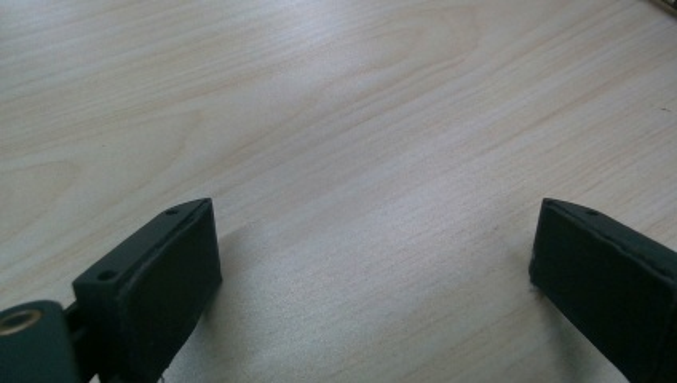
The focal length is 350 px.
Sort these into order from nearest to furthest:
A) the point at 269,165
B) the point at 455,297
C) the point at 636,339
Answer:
the point at 636,339
the point at 455,297
the point at 269,165

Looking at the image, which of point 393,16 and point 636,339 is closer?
point 636,339

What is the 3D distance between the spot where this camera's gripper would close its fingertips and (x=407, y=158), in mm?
25

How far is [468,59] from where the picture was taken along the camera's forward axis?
5.59 inches

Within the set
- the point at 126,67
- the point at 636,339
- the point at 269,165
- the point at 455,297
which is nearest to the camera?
the point at 636,339

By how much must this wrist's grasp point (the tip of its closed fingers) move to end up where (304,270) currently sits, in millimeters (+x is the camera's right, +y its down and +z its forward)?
(-20, 16, -10)

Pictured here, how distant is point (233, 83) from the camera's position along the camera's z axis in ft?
0.448

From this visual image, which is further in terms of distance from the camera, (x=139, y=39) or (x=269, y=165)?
(x=139, y=39)

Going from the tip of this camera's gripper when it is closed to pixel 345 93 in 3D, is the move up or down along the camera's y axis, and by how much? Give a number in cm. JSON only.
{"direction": "up", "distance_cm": 4.6}

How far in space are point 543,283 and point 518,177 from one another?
3.9 cm

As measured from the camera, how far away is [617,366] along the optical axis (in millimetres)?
64

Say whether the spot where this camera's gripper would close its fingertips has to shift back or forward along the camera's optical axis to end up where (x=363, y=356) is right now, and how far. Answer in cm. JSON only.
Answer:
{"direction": "back", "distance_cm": 2.1}

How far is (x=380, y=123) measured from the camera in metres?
0.127

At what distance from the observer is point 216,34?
149mm

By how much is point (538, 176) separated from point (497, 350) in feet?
0.194

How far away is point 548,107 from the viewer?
0.130 m

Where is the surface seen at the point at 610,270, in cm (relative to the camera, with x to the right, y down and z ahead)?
(5.0, 1.5, 6.3)

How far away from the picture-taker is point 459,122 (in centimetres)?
12.7

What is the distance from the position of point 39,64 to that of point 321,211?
0.444 ft

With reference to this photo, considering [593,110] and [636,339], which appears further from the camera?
[593,110]

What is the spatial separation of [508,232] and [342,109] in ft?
0.234

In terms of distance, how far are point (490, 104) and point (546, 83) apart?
0.087ft

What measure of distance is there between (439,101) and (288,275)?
85mm

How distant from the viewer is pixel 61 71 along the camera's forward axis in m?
0.140

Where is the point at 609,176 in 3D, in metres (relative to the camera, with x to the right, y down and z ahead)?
(0.092, -0.005, 0.117)

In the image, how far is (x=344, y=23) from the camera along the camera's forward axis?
152mm

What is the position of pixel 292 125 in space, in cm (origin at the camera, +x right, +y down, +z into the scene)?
(-1.7, -2.4, 12.7)
